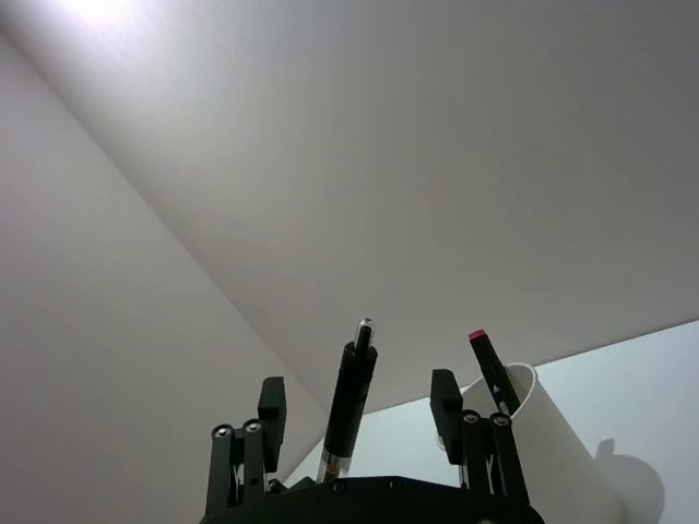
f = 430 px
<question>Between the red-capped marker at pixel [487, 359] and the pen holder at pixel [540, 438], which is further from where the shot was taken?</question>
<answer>Seen from the camera, of the pen holder at pixel [540, 438] and the red-capped marker at pixel [487, 359] the further one is the red-capped marker.</answer>
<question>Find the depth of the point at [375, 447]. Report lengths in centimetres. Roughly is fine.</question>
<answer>From where the picture was taken, the point at [375, 447] is about 70 cm away.</answer>
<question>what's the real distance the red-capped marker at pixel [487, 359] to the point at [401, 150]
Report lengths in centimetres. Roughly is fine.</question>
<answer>The Euclidean distance from the red-capped marker at pixel [487, 359] to the point at [401, 150] measures 27 cm.</answer>
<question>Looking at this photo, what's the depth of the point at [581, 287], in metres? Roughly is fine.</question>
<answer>The camera sees the point at [581, 287] at a depth of 0.46 m.</answer>
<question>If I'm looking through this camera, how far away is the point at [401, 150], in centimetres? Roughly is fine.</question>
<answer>From the lens, the point at [401, 150] is about 51 cm away.</answer>
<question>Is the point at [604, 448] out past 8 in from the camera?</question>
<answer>yes</answer>
